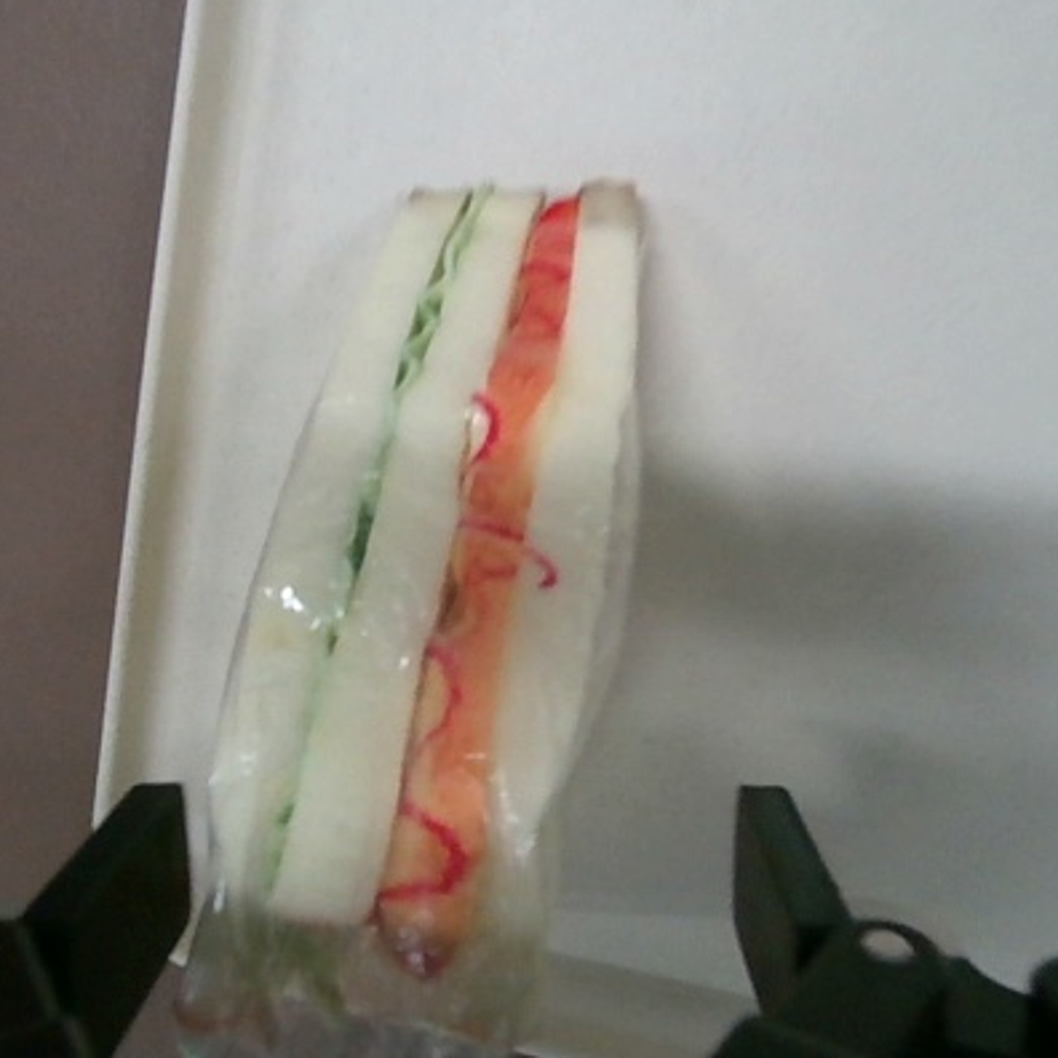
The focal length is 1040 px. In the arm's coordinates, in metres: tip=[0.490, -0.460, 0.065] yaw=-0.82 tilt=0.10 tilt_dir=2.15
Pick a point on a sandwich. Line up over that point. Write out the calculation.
Sandwich: pixel (447, 599)
Where the gripper would land: (470, 810)
Error right in the picture ≈ 0.001 m
Error up in the picture ≈ 0.039 m
Picture right, in the arm's axes = (cos(yaw), sin(yaw)) = (cos(-0.82), sin(-0.82)) = (0.682, -0.731)
Picture up, in the arm's axes = (-sin(yaw), cos(yaw)) = (0.731, 0.682)
Move = error right × picture right + error up × picture up = 0.001 × (0.682, -0.731) + 0.039 × (0.731, 0.682) = (0.029, 0.026) m
Target = tip + move = (0.490, -0.460) + (0.029, 0.026) = (0.519, -0.434) m
Distance to move = √(0.029² + 0.026²) = 0.039 m
Already lined up (within 0.02 m)? 0.039 ≥ 0.02, so no
